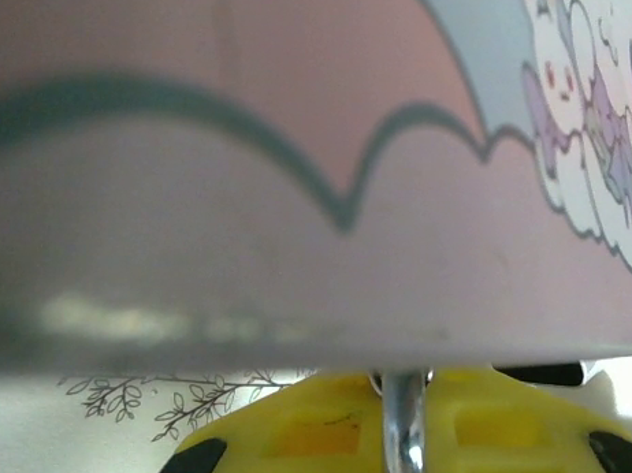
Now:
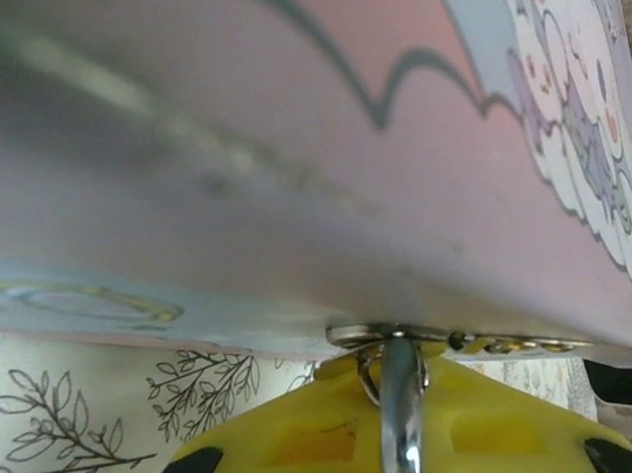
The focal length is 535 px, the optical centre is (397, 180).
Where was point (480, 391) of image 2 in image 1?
on the gripper
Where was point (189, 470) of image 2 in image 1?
on the gripper
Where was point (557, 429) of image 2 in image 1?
on the gripper
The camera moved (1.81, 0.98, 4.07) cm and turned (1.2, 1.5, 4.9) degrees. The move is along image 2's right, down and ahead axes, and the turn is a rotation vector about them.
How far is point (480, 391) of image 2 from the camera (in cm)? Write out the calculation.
Match in image 1: it moves with the camera, so can't triangulate
Depth by eye ≈ 7.4 cm
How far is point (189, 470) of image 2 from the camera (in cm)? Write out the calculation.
Match in image 1: it moves with the camera, so can't triangulate
Depth by eye ≈ 5.8 cm
